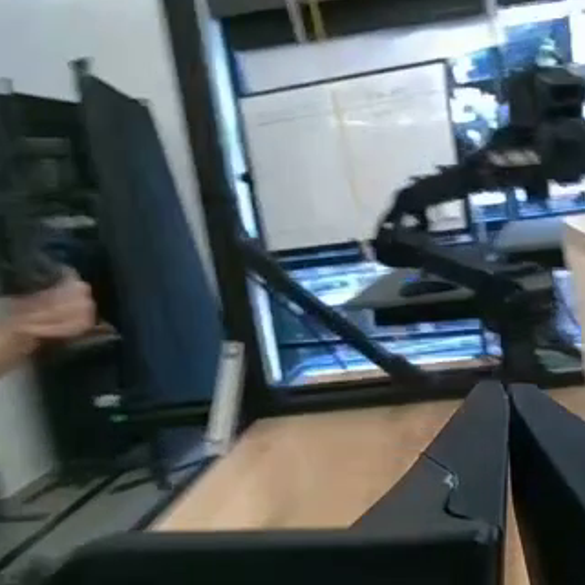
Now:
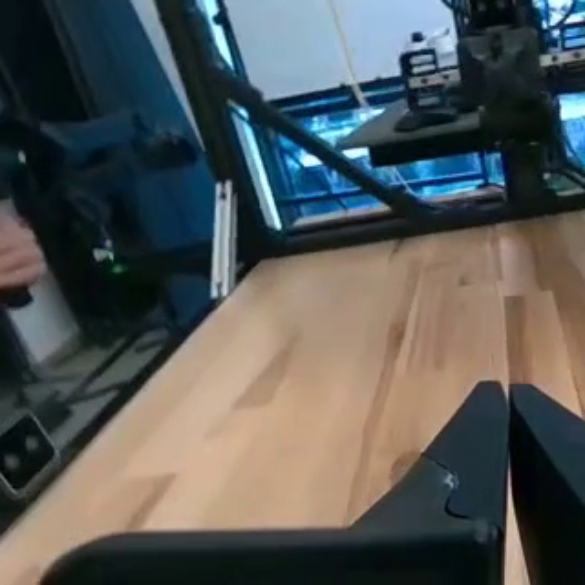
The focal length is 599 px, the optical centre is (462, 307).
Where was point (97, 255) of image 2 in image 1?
[100, 401]
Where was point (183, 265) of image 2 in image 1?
[180, 419]
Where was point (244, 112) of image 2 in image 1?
[259, 278]
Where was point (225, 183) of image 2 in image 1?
[234, 344]
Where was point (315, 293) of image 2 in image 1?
[309, 459]
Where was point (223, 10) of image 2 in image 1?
[250, 170]
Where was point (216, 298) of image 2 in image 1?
[215, 454]
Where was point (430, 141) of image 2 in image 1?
[432, 306]
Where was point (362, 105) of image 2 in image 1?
[370, 260]
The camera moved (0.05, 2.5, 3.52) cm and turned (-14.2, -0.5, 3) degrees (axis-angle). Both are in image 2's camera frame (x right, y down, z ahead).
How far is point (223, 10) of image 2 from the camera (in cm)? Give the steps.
Same point in image 1: (250, 170)
Lens distortion: small
Without the rotation = (250, 170) rotated by (14.2, 0.5, -3) degrees = (225, 14)
Disparity in y = 14 - 10 = 4 px, too small to triangulate
Depth by eye ≈ 338.7 cm
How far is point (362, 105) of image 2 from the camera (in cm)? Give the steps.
Same point in image 1: (370, 260)
Lens distortion: small
Without the rotation = (370, 260) rotated by (14.2, 0.5, -3) degrees = (364, 110)
Disparity in y = 110 - 105 = 5 px, too small to triangulate
Depth by eye ≈ 352.2 cm
